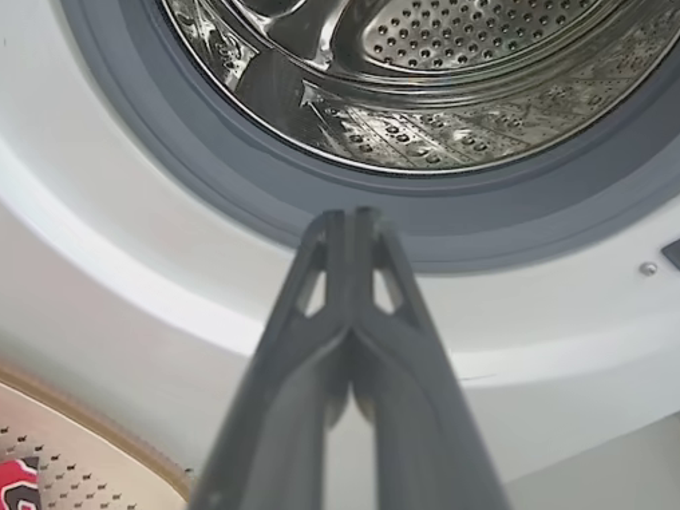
Operator: What is the depth value of the spot at column 161, row 7? (Unit: centimetres) Roughly is fine.
Robot: 38cm.
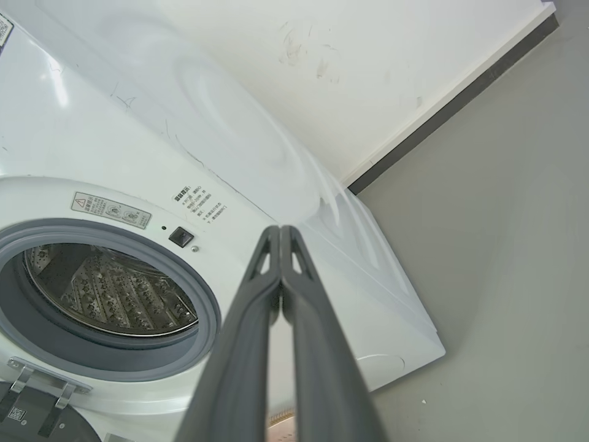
Operator: What is the depth value of the spot at column 446, row 415? (Unit: centimetres) Roughly is fine.
Robot: 49cm.
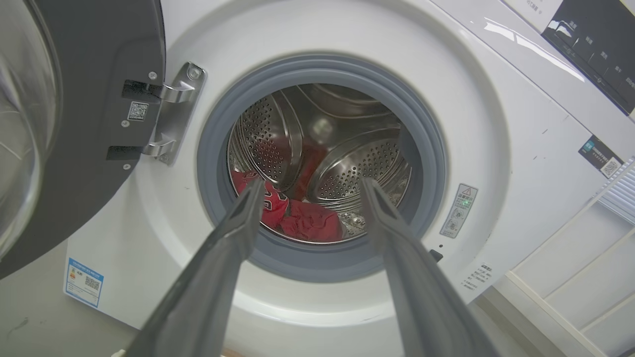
Operator: What is the depth value of the spot at column 368, row 68? (Unit: centimetres) Roughly is fine.
Robot: 28cm.
